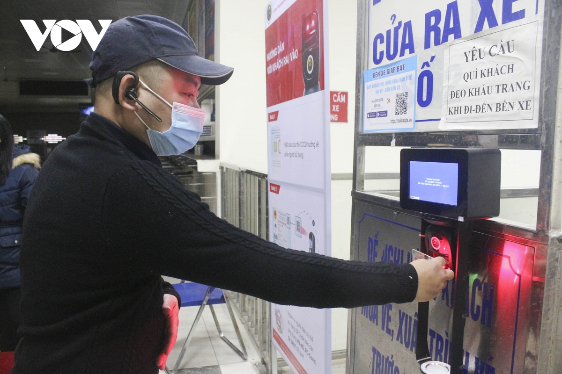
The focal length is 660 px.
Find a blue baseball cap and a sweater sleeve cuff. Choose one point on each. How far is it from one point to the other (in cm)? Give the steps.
Blue baseball cap: at (149, 47), depth ≈ 128.7 cm
Sweater sleeve cuff: at (409, 283), depth ≈ 120.7 cm
Difference across the image ≈ 66.5 cm
Depth difference = 128.7 − 120.7 = 8.0 cm
Distance = √(difference across the image² + depth difference²) = √(66.5² + 8.0²) = 67.0 cm
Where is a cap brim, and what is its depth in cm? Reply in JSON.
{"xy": [200, 68], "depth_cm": 133.2}
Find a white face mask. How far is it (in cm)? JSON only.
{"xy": [177, 129], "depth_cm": 140.1}
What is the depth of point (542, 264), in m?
1.15
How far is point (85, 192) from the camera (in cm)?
117.8
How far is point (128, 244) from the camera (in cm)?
117.4
